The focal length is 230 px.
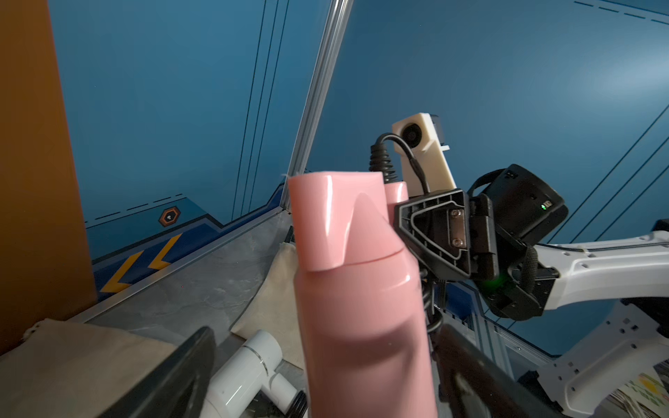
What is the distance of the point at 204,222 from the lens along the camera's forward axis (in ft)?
1.969

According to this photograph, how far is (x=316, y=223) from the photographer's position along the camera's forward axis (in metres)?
0.095

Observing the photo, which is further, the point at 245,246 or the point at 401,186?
the point at 245,246

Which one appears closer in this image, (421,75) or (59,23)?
(59,23)

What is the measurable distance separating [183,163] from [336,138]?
1.544 feet

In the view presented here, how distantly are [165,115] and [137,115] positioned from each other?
4.2 centimetres

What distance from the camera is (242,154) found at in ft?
2.000

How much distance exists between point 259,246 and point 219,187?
191mm

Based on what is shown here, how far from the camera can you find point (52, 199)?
319mm

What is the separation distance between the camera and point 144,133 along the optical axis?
38.4cm

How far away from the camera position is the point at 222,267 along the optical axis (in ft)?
1.881

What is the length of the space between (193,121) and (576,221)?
904 millimetres

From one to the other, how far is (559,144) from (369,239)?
2.341 ft

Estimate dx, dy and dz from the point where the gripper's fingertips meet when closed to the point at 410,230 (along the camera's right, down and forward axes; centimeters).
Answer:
(5.4, -3.5, 5.6)

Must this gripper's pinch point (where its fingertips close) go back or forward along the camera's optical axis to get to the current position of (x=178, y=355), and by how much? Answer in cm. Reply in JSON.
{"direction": "back", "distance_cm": 1.8}

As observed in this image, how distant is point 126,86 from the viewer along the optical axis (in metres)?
0.335

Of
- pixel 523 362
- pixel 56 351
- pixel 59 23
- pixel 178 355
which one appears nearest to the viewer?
pixel 178 355

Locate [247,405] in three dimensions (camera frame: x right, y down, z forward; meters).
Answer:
(-0.117, 0.275, 0.343)

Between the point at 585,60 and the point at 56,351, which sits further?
the point at 585,60

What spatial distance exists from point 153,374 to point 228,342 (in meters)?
0.435

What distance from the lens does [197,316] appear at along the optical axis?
1.503 feet

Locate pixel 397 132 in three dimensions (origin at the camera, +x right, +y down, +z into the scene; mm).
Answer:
(70, -68, 234)

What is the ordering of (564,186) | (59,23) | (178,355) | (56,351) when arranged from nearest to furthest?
1. (178,355)
2. (59,23)
3. (56,351)
4. (564,186)

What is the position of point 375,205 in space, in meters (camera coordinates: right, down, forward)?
(0.023, 0.000, 0.115)

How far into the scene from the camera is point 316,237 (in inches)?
3.76

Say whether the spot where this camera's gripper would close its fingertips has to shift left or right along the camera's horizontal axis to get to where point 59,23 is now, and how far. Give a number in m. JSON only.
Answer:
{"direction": "left", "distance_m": 0.295}

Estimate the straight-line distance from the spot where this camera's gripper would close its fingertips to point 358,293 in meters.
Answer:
0.021
